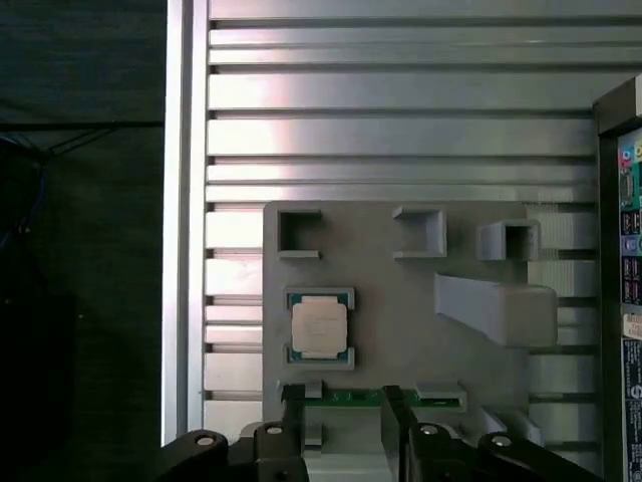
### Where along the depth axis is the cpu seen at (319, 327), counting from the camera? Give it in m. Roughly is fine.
Its depth is about 0.31 m.

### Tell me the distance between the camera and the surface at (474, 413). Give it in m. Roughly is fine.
The camera is 0.32 m from the surface at (474, 413).

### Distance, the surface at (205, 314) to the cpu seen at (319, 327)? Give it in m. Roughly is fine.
About 0.10 m, straight-line.

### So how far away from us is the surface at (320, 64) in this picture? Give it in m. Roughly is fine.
0.34 m from the camera.

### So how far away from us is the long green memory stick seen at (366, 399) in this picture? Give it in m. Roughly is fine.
0.31 m, roughly.

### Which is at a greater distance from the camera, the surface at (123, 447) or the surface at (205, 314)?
I think the surface at (123, 447).

